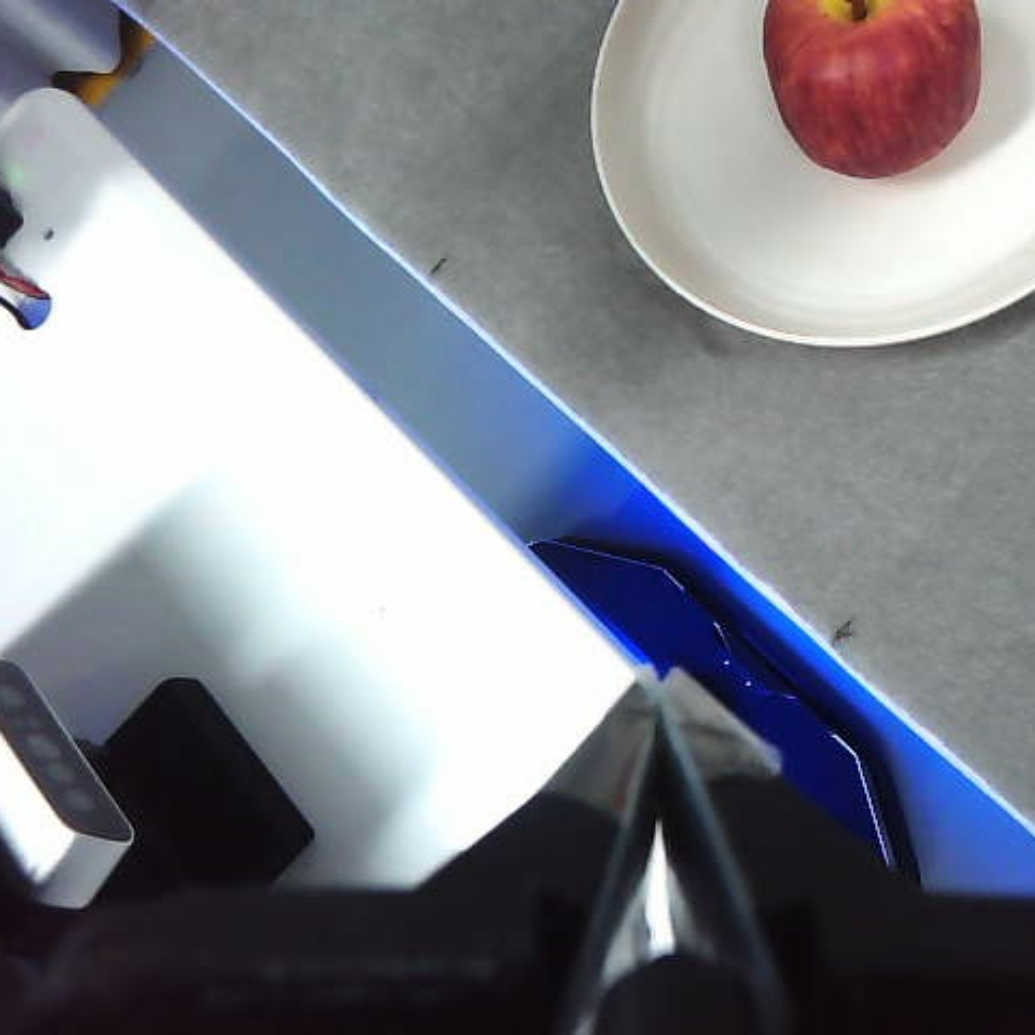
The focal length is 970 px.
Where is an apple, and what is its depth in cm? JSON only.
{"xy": [872, 76], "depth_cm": 30.0}
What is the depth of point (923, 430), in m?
0.34
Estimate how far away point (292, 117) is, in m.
0.43
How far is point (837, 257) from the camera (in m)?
0.36
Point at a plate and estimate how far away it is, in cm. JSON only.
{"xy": [790, 249], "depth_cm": 36.2}
